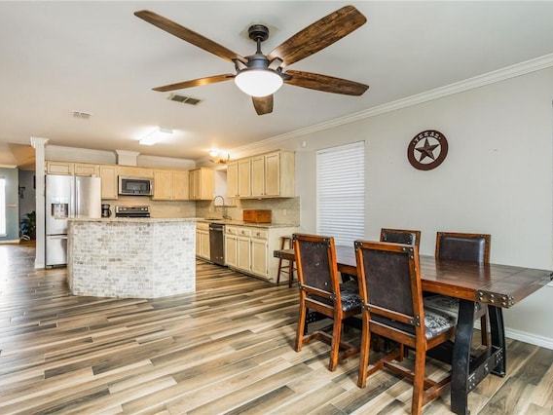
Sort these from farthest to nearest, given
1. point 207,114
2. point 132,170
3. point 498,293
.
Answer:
point 132,170 → point 207,114 → point 498,293

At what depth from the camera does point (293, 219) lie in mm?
5361

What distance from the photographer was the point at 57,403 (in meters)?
1.92

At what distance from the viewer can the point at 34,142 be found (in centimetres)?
575

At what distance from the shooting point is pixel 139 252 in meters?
4.14

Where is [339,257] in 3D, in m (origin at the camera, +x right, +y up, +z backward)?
(0.55, -0.44, -2.72)

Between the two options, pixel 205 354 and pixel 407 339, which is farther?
pixel 205 354

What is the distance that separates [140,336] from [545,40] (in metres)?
4.26

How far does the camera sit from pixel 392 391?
2.07m

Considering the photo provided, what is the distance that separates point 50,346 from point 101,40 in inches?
101

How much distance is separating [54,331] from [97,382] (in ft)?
3.98

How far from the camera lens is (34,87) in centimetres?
332

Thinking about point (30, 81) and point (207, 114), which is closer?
point (30, 81)

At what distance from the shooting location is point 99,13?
2064mm

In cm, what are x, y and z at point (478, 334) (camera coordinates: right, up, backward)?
(200, -126, -305)

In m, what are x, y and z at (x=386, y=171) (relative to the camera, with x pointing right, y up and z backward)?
(1.41, 0.46, -3.96)

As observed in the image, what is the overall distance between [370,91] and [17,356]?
4132 mm

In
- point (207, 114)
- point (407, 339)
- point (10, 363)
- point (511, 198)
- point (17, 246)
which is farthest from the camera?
point (17, 246)

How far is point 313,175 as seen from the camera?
498 cm

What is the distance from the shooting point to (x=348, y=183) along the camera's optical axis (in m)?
4.49

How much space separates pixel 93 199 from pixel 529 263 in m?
6.99

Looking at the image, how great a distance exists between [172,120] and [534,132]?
435cm

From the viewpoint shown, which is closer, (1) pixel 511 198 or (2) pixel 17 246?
(1) pixel 511 198
